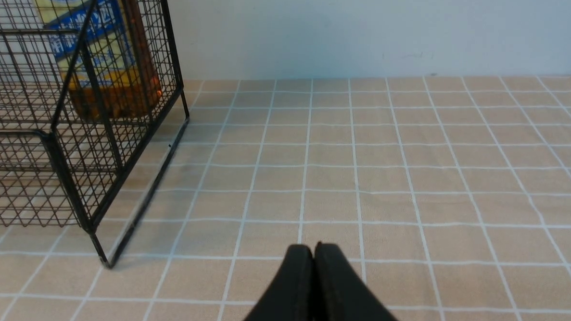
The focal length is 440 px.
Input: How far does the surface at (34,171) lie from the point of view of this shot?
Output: 43.6 centimeters
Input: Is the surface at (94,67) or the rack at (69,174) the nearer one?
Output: the rack at (69,174)
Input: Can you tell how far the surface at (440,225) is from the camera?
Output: 36.2 centimeters
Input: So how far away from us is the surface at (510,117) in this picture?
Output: 50.7 centimeters
